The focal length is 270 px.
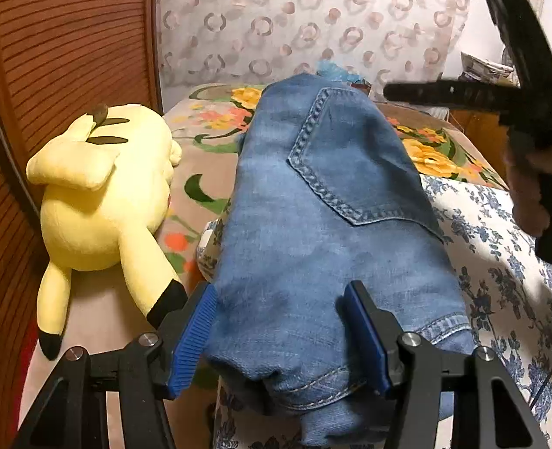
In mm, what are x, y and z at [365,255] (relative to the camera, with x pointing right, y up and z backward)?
(46, -16, -133)

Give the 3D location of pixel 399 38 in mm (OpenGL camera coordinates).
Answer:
(863, 1299, -1408)

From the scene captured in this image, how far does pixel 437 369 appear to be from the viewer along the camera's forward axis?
5.8 centimetres

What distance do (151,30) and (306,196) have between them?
3.229 ft

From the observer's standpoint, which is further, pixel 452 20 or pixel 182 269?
pixel 452 20

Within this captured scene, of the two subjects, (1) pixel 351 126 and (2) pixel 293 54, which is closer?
(1) pixel 351 126

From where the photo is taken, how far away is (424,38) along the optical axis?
135.9cm

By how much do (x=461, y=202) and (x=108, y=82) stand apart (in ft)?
2.740

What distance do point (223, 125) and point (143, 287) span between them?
2.125 ft

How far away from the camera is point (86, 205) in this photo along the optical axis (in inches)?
11.24

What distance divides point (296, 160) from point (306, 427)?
157 millimetres

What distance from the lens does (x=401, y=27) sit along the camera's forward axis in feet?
4.412

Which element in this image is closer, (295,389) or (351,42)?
(295,389)

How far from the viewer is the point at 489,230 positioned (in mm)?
230

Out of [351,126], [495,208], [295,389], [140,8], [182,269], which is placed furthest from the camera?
[140,8]

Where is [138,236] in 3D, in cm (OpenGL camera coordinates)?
(-17.7, -1.5, -31.6)

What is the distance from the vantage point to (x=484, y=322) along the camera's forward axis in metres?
0.157

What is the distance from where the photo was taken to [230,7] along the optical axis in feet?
4.280

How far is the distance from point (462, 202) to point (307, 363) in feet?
0.906

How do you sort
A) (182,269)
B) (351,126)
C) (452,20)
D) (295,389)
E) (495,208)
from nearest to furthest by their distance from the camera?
(295,389) → (351,126) → (495,208) → (182,269) → (452,20)

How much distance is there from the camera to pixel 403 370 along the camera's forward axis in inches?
2.47

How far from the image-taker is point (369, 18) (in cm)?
133.9

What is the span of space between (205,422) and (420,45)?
2.209 metres
